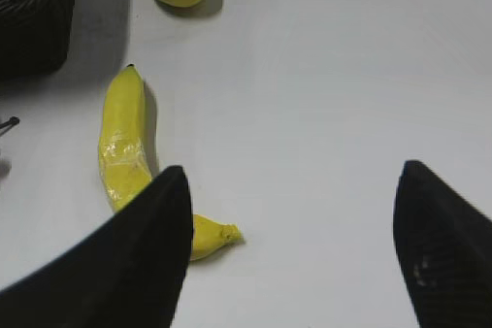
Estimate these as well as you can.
(1) In this image, how far are the gripper's fingertips from the banana seen at [125, 145]? Report lengths in cm. Leave out the unit.
Solution: 26.8
